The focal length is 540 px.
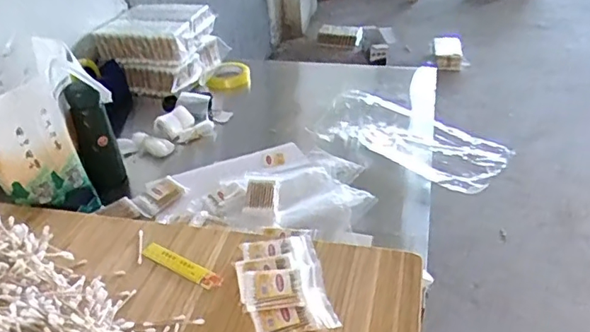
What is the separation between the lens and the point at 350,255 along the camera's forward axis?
2.597 feet

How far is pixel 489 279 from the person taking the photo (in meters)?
1.501

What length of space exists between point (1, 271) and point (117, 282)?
0.174 metres

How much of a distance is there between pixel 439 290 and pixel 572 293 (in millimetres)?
350

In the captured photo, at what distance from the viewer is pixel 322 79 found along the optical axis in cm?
143.6

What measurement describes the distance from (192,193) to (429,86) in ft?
2.165

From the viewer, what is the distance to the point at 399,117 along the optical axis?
3.937ft

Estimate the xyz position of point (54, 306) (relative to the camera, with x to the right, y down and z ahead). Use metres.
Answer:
(-0.270, 0.158, 0.604)

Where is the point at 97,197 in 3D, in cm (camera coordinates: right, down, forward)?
(-37.0, 5.9, 101.0)

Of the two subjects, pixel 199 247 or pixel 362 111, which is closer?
pixel 199 247

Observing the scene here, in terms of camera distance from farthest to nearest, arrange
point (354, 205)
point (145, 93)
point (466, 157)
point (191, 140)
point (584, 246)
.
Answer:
1. point (584, 246)
2. point (145, 93)
3. point (191, 140)
4. point (466, 157)
5. point (354, 205)

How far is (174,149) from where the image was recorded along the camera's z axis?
1.180m

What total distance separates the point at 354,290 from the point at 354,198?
0.263 meters

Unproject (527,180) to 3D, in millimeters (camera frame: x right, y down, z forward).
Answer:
(795, 50, 1841)

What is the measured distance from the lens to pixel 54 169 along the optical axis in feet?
2.993

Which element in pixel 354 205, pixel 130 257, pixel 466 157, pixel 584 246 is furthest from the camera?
pixel 584 246

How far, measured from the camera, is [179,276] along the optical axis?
77.5 cm

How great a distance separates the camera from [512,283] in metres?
1.487

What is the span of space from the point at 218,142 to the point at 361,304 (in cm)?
64.3

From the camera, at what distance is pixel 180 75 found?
134.8 cm

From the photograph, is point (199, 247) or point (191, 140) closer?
point (199, 247)

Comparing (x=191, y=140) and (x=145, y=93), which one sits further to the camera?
(x=145, y=93)

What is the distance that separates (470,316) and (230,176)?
0.788m
